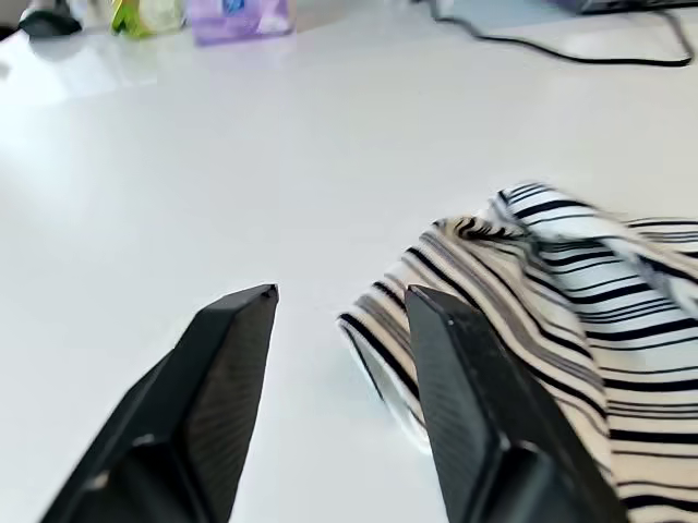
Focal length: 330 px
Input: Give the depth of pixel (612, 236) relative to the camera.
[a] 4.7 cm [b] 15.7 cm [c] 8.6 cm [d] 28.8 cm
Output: b
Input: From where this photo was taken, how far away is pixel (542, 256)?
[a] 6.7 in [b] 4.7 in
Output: a
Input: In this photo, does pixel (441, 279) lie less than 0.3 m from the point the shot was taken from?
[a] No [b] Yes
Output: b
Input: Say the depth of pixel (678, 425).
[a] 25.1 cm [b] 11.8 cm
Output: b
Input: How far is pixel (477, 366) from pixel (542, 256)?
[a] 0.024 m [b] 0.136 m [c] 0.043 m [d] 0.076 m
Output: b
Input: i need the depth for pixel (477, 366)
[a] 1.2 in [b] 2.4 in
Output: b
